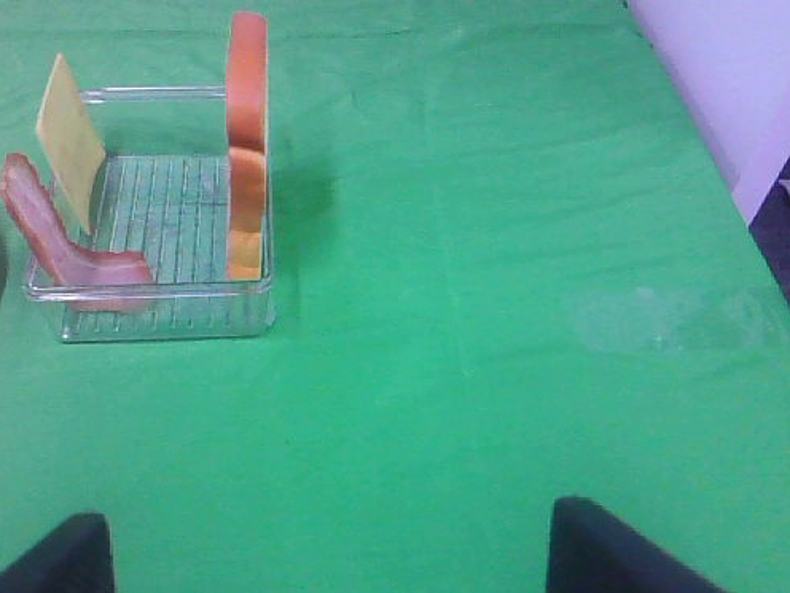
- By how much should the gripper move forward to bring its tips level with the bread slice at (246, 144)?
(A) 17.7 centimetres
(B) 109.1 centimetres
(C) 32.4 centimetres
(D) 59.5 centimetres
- C
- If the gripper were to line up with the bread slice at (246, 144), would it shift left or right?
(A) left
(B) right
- A
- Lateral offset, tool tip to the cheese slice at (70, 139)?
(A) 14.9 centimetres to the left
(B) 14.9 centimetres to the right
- A
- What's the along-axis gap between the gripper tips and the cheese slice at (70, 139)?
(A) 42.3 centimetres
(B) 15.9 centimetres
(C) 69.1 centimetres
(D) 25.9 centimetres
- A
